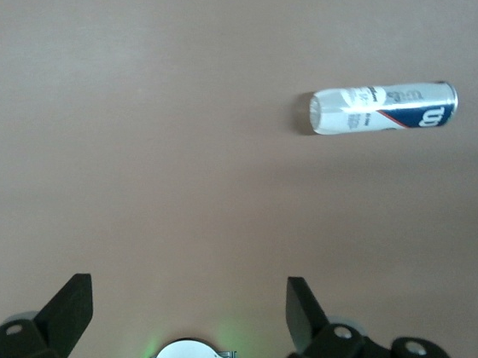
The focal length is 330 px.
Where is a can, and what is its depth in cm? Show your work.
Position in the image: (414, 105)
Opposite edges: (382, 86), (385, 128)
Size in the image = √((385 − 382)² + (128 − 86)²) = 42 px
Actual size ≈ 6.8 cm
Depth = focal length × actual size ÷ size in the image = 330 × 6.8 ÷ 42 = 53.4 cm
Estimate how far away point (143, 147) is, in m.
0.600
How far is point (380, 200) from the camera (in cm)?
63.2
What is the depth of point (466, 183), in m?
0.625
